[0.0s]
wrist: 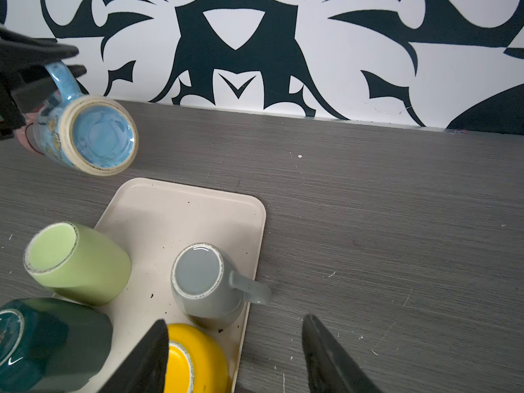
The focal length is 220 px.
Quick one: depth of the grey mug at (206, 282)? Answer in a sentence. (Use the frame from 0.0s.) The distance from the camera to the grey mug at (206, 282) comes out to 20.8 cm.
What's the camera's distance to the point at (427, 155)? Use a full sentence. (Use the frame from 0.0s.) The camera sees the point at (427, 155) at a depth of 44.2 cm.
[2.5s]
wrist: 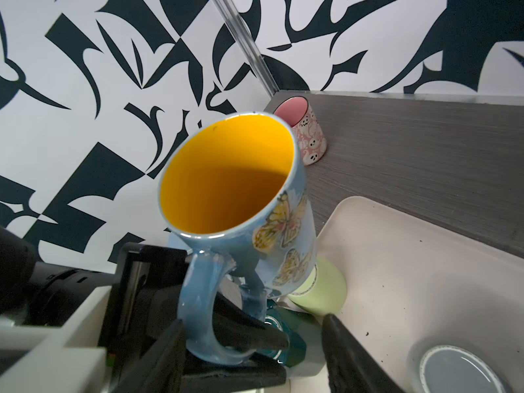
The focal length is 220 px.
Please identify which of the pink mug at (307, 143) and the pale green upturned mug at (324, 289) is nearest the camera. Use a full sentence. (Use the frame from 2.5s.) Comparing how far the pink mug at (307, 143) and the pale green upturned mug at (324, 289) are from the camera, the nearer is the pale green upturned mug.
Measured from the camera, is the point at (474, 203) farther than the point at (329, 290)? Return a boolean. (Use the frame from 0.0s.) True
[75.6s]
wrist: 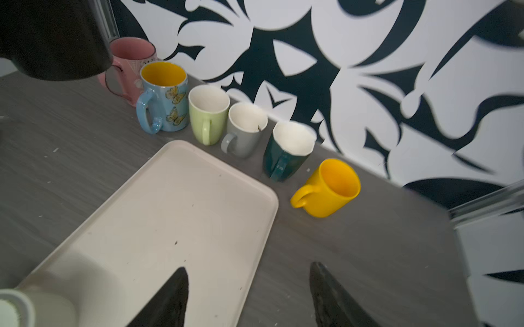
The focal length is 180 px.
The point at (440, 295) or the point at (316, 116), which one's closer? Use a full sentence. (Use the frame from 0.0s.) Looking at the point at (316, 116) and the point at (440, 295), the camera sits closer to the point at (440, 295).
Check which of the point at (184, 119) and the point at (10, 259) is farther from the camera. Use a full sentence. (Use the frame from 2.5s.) Between the point at (184, 119) and the point at (10, 259), the object deeper in the scene is the point at (184, 119).
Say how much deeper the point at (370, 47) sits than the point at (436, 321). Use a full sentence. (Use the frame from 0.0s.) The point at (370, 47) sits deeper in the scene than the point at (436, 321), by 12.8 cm.
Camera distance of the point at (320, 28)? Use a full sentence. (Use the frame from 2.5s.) Measured from the camera, the point at (320, 28) is 50.2 cm away.
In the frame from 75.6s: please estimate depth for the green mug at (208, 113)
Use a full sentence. From the lens, the green mug at (208, 113) is about 34.7 cm away.
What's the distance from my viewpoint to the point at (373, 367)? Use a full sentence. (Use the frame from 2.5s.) The range from the camera to the point at (373, 367) is 6.6 cm.
